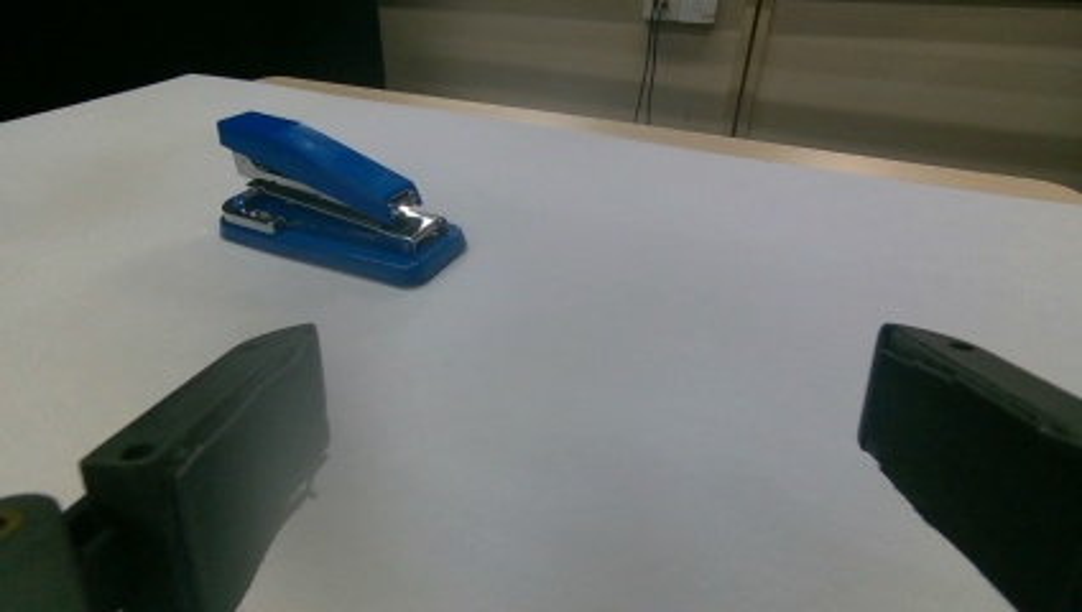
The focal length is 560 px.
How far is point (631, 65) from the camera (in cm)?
140.5
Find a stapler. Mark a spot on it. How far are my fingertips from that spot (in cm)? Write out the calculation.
Where the fingertips would meet: pixel (584, 337), depth ≈ 11.2 cm
Stapler: pixel (325, 210), depth ≈ 27.2 cm
Ahead = object depth - fingertip depth = 27.2 - 11.2 = 16.0 cm
Right of the fingertips ≈ -11.4 cm
Down from the fingertips ≈ -5.3 cm
Straight-line distance = sqrt(ahead^2 + right^2 + down^2) = sqrt(16.0^2 + (-11.4)^2 + (-5.3)^2) = 20.3 cm
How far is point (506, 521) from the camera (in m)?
0.160
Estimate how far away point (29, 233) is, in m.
0.305
